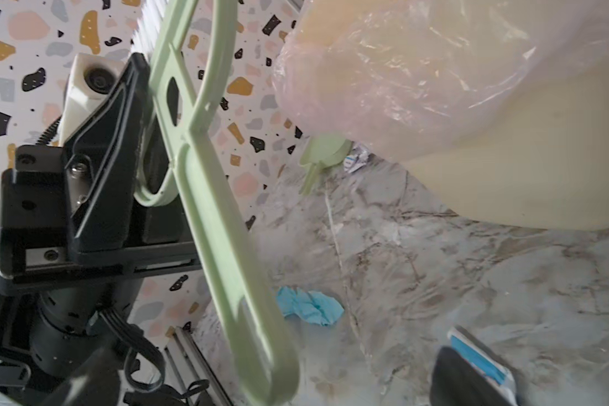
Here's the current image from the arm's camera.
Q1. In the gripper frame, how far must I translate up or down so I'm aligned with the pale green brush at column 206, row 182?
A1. Up 3.1 centimetres

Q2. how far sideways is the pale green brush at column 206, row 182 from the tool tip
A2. Left 1.9 centimetres

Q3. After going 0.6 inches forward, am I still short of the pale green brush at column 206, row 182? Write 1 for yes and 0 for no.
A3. 1

